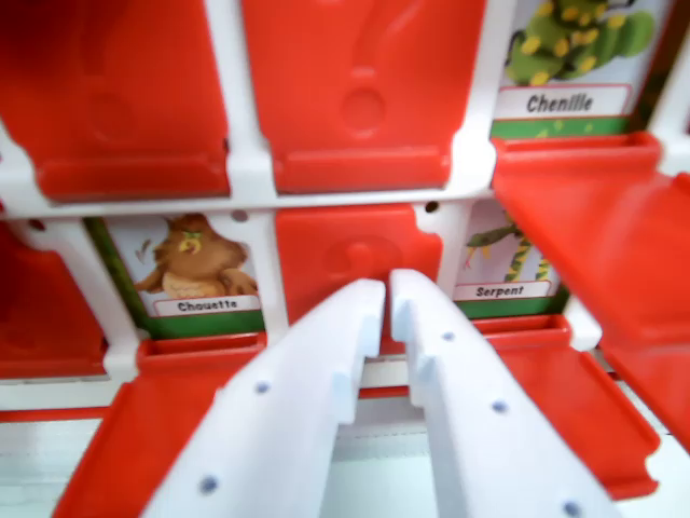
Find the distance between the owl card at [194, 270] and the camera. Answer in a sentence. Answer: The photo places the owl card at [194, 270] at a depth of 7.4 cm.
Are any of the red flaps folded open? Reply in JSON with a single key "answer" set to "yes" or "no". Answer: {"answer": "yes"}
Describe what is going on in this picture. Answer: A white gripper reaches toward a white plastic game frame fitted with red flaps. Some flaps are folded down, revealing illustrated animal cards with French names, while others are still upright. The frame stands on a pale surface.
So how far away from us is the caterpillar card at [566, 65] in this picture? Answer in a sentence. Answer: The scene depth at the caterpillar card at [566, 65] is 5.5 cm.
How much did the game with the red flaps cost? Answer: The photo can't show what the game cost.
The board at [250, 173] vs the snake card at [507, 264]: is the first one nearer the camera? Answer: Yep
